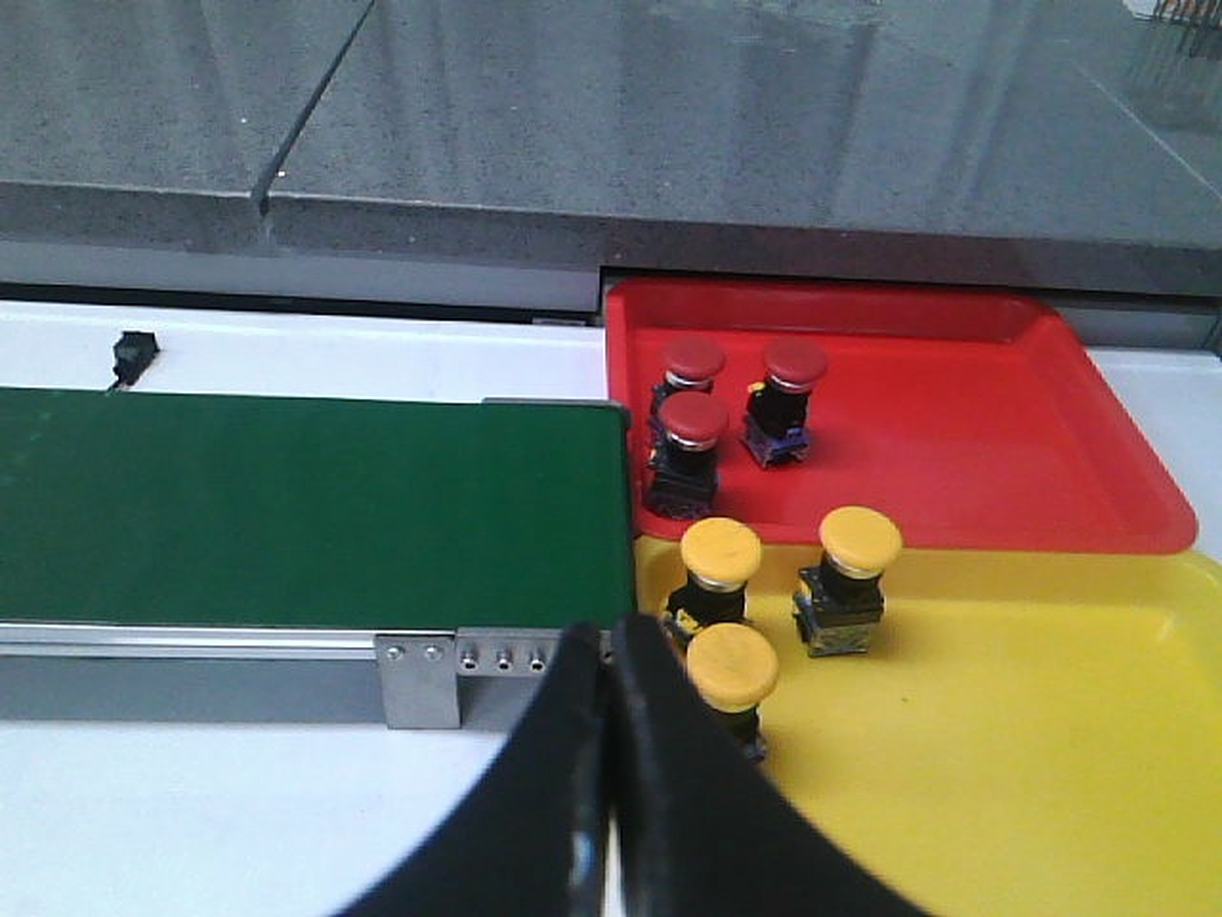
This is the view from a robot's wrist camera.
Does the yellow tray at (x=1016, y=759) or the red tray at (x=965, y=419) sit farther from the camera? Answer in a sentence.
Measured from the camera, the farther of the yellow tray at (x=1016, y=759) and the red tray at (x=965, y=419) is the red tray.

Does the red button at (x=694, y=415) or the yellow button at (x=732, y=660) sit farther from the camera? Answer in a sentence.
Measured from the camera, the farther of the red button at (x=694, y=415) and the yellow button at (x=732, y=660) is the red button.

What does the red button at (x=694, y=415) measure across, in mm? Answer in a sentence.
The physical width of the red button at (x=694, y=415) comes out to 36 millimetres.

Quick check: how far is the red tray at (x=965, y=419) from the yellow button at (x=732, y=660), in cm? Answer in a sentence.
Measured point to point, the red tray at (x=965, y=419) and the yellow button at (x=732, y=660) are 32.0 centimetres apart.

